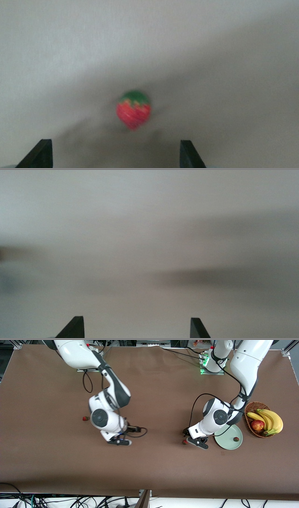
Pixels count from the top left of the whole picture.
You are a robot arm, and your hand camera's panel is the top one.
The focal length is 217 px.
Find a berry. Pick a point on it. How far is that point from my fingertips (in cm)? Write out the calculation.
Where the fingertips would meet: at (116, 144), depth ≈ 16.4 cm
Berry: at (133, 109), depth ≈ 19.7 cm
Forward = object depth - fingertip depth = 19.7 - 16.4 = 3.3 cm
Right of the fingertips ≈ 1.4 cm
Down from the fingertips ≈ -2.0 cm
Total distance = sqrt(forward^2 + right^2 + down^2) = sqrt(3.3^2 + 1.4^2 + (-2.0)^2) = 4.1 cm
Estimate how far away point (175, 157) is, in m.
0.22
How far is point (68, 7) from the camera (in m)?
0.21
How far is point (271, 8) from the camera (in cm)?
23.0
